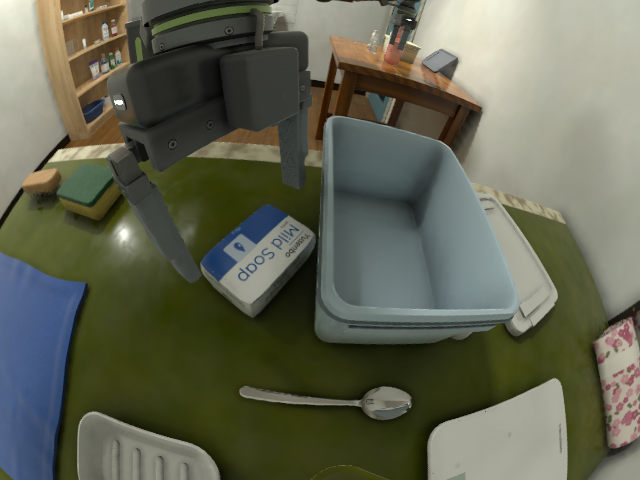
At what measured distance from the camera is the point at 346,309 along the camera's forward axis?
0.117 m

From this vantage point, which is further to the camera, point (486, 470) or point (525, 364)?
point (525, 364)

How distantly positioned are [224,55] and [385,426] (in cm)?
26.6

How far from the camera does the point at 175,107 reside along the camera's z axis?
79mm

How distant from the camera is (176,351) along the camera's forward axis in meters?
0.172

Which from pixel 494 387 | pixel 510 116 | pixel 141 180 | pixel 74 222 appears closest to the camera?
pixel 141 180

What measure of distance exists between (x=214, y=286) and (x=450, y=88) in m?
1.097

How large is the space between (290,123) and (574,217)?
72.2cm

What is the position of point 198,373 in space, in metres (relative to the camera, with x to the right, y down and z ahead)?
(-0.098, 0.107, 0.166)

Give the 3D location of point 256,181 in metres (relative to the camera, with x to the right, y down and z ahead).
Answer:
(-0.080, -0.074, 0.304)

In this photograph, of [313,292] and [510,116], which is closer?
[313,292]

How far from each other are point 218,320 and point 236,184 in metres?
0.171

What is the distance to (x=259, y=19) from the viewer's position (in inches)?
2.93

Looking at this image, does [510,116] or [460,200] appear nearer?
[460,200]

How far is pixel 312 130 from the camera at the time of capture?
178.6cm

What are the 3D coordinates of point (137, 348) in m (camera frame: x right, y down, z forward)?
(-0.158, 0.094, 0.164)

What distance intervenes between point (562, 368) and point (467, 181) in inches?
12.27

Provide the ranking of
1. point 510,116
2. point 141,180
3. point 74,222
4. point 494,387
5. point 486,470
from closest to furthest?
1. point 141,180
2. point 486,470
3. point 494,387
4. point 74,222
5. point 510,116

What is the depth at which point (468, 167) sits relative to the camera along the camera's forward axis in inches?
35.10

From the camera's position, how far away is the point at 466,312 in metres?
0.125

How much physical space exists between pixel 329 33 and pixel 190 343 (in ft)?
9.110

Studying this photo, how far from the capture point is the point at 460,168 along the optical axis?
224 millimetres

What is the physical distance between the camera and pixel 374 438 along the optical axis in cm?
15.6
